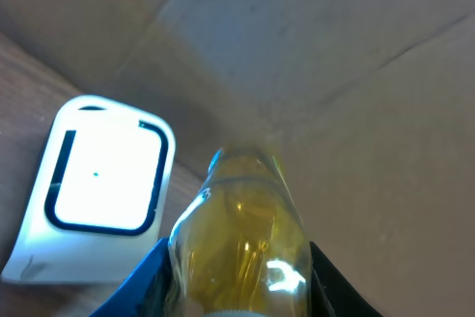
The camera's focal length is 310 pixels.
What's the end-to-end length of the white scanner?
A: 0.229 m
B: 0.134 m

B: 0.134 m

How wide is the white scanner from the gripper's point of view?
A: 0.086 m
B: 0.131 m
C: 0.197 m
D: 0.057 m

A: 0.086 m

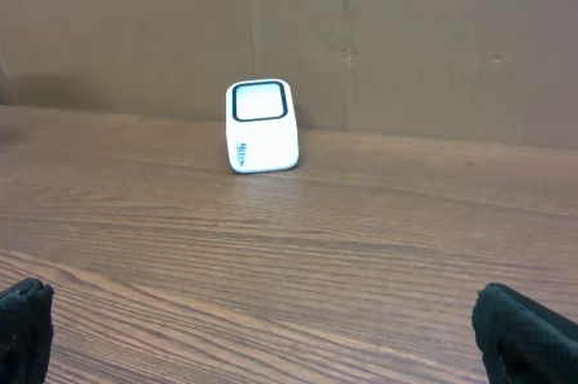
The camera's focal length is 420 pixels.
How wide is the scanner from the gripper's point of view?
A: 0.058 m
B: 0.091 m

B: 0.091 m

